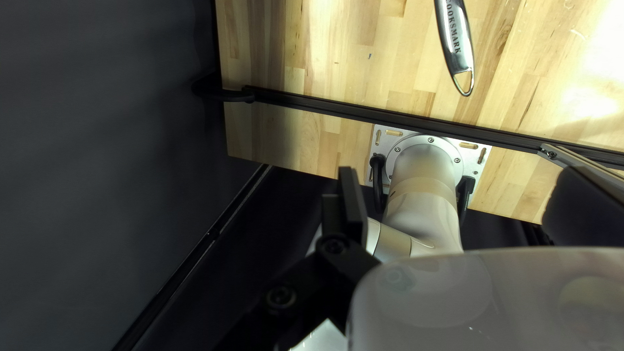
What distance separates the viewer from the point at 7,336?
42.9 cm

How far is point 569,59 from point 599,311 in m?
0.52

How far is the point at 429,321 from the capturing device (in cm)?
6.5

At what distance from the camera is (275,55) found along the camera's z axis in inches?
22.48

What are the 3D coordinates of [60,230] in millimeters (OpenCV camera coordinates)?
(-338, 68, 466)

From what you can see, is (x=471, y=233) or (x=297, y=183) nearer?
(x=471, y=233)

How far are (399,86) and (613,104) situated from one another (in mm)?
285

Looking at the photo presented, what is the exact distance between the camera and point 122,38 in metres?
0.49

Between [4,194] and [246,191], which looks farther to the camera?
[246,191]

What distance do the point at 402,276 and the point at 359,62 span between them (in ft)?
1.67

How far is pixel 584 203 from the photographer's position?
0.418ft

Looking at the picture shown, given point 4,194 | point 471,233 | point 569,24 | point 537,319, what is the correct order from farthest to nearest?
point 471,233
point 569,24
point 4,194
point 537,319

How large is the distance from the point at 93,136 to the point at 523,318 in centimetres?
54.6

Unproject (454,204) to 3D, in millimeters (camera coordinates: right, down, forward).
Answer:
(181, 32, 439)

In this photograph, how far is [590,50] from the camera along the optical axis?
44.5 centimetres

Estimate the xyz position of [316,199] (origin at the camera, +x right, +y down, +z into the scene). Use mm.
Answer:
(13, 60, 1033)

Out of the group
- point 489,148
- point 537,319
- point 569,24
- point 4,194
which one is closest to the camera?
point 537,319

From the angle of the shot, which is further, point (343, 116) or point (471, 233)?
point (471, 233)

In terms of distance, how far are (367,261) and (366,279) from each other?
18 millimetres

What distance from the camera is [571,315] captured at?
64 millimetres

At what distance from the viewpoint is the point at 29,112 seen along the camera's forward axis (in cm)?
39.4

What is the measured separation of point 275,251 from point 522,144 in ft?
1.96

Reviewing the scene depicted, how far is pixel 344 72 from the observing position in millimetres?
552
